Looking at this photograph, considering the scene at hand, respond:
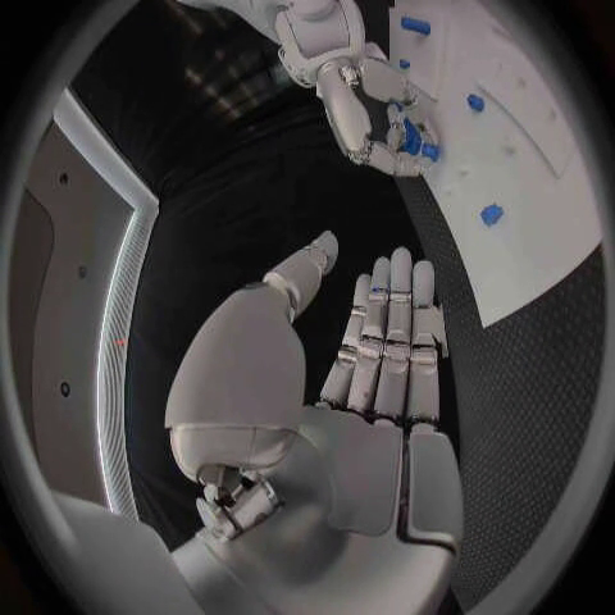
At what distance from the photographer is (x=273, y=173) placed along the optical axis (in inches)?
37.37

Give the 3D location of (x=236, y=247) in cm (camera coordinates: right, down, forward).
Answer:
(-37.8, -24.5, 81.6)

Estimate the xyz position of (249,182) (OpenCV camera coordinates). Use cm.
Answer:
(-39.8, -65.0, 97.3)

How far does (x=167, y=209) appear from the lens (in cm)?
109.7

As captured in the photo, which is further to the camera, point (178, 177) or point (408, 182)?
point (178, 177)

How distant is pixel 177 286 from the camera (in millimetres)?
815

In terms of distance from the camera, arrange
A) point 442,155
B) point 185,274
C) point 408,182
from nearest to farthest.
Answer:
1. point 442,155
2. point 408,182
3. point 185,274

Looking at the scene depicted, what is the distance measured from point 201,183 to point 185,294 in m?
0.834

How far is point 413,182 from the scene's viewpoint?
29.3 centimetres

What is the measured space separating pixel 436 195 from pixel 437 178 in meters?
0.024

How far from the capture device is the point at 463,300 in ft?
0.699

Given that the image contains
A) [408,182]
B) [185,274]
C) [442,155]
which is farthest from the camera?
[185,274]

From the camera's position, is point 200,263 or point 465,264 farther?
point 200,263

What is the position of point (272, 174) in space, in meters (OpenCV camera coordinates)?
(-0.240, -0.664, 0.947)

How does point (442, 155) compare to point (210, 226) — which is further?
point (210, 226)

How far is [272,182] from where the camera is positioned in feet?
3.021

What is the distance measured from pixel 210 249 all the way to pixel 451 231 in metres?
1.022

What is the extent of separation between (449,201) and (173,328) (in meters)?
1.090

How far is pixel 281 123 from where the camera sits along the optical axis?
115.6cm

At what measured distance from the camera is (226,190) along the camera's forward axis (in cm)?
101.0

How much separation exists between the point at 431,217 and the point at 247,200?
96.6 centimetres

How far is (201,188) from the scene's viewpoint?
1.084 meters

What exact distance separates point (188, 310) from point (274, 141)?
3.761 feet
